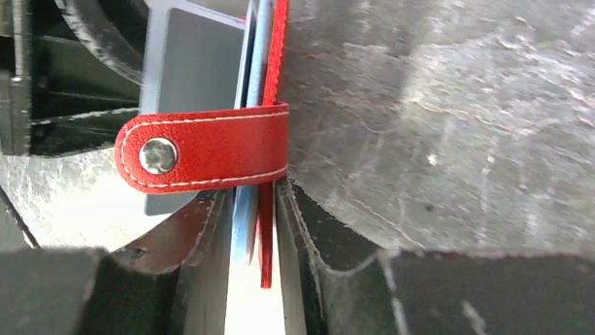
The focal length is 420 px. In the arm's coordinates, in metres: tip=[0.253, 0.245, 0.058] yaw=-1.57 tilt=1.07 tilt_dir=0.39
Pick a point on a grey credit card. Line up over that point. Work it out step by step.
Grey credit card: pixel (192, 61)
Spot straight below the gripper: (253, 173)
Error right in the picture ≈ -0.023 m
Error up in the picture ≈ 0.042 m
Picture right, in the arm's axes = (cos(yaw), sin(yaw)) = (cos(-1.57), sin(-1.57)) = (0.001, -1.000)
Picture up, in the arm's axes = (-sin(yaw), cos(yaw)) = (1.000, 0.001)
Move = error right * picture right + error up * picture up = -0.023 * (0.001, -1.000) + 0.042 * (1.000, 0.001) = (0.042, 0.023) m
Goal = tip + move = (0.253, 0.245) + (0.042, 0.023) = (0.295, 0.268) m
Distance to move = sqrt(0.042^2 + 0.023^2) = 0.048 m
Already lined up (within 0.02 m)? 0.048 >= 0.02, so no
